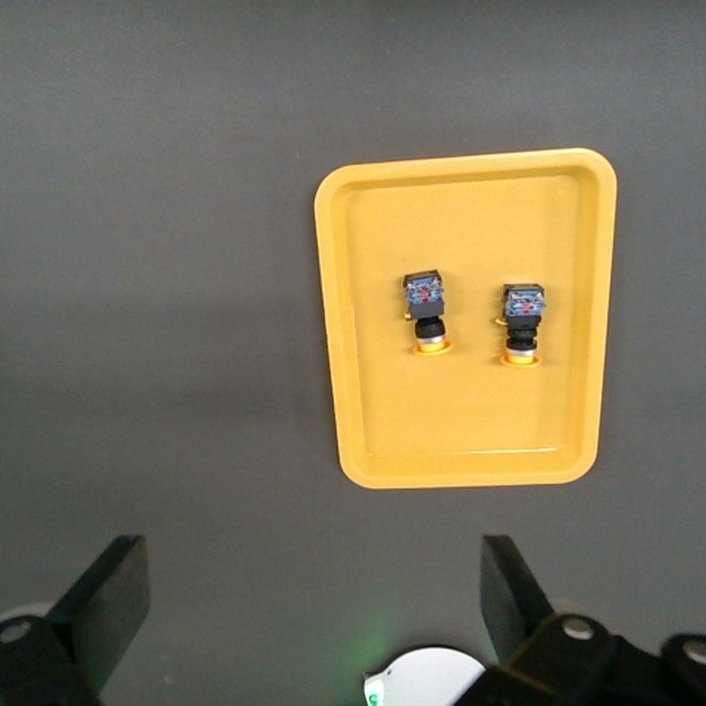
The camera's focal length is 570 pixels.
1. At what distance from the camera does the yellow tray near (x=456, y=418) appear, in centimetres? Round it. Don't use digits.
sixty-one centimetres
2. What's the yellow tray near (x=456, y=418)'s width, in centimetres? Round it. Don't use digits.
twenty-six centimetres
